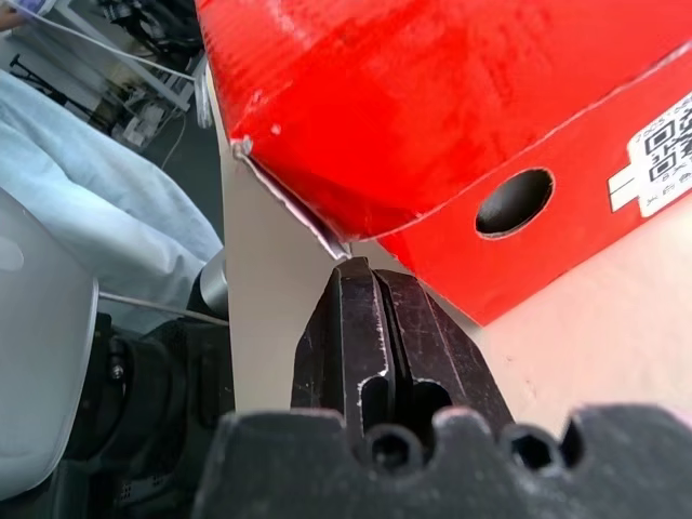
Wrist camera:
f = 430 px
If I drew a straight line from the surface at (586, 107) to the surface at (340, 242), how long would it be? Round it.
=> Roughly 5 centimetres.
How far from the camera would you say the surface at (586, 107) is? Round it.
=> The surface at (586, 107) sits about 8 centimetres away.
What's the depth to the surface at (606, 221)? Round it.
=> 11 centimetres from the camera.
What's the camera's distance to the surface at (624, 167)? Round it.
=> Roughly 10 centimetres.
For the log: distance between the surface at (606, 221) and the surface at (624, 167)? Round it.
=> Around 2 centimetres.
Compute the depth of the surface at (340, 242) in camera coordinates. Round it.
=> Somewhere near 8 centimetres.
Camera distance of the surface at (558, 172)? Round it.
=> I'd say 9 centimetres.
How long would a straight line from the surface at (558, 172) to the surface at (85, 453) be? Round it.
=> Around 28 centimetres.
